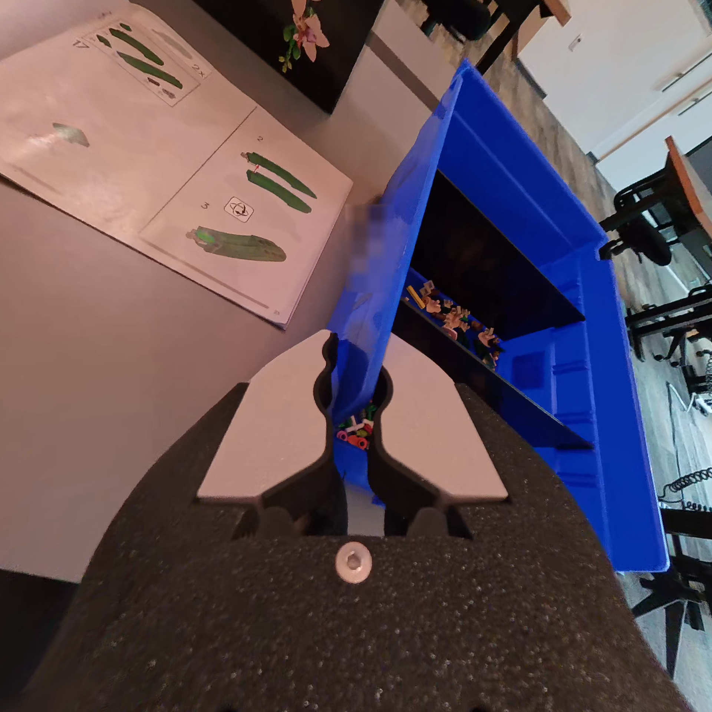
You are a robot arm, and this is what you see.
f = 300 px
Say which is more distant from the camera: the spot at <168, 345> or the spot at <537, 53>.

The spot at <537, 53>.

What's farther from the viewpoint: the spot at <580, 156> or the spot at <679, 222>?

The spot at <580, 156>.

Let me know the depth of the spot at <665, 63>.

3.02 meters.

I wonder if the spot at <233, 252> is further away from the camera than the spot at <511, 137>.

No.

